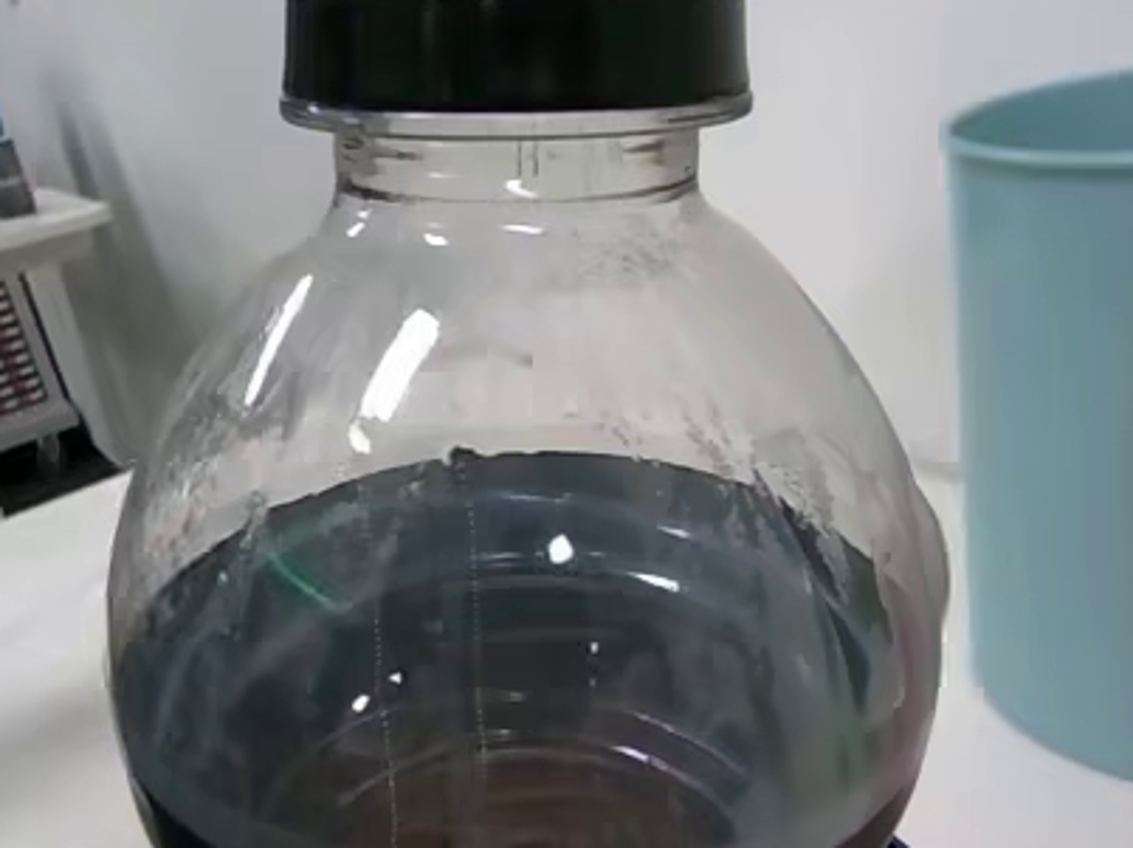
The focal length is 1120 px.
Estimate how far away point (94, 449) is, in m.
3.20
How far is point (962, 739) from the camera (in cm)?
42.8
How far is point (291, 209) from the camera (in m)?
1.30
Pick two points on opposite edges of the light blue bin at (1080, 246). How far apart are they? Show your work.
True size ≈ 25.5 cm
Edges: (1078, 83), (1078, 756)
Apparent size = 756 - 83 = 673 px
